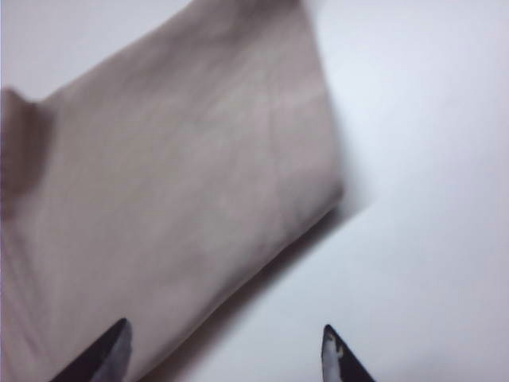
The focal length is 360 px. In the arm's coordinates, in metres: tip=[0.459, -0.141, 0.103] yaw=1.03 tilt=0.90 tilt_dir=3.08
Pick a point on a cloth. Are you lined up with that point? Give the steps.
Cloth: at (163, 175)
Spot straight below the gripper: (314, 312)
Gap right in the picture ≈ -0.082 m
Gap up in the picture ≈ 0.064 m
Picture right, in the arm's axes = (cos(yaw), sin(yaw)) = (cos(1.03), sin(1.03)) = (0.515, 0.857)
Picture up, in the arm's axes = (-sin(yaw), cos(yaw)) = (-0.857, 0.515)
Move = gap right * picture right + gap up * picture up = -0.082 * (0.515, 0.857) + 0.064 * (-0.857, 0.515) = (-0.097, -0.037) m
New position = tip + move = (0.459, -0.141) + (-0.097, -0.037) = (0.362, -0.178) m
Distance to move = sqrt((-0.097)^2 + (-0.037)^2) = 0.104 m
Lined up (within 0.02 m)? 0.104 >= 0.02, so no
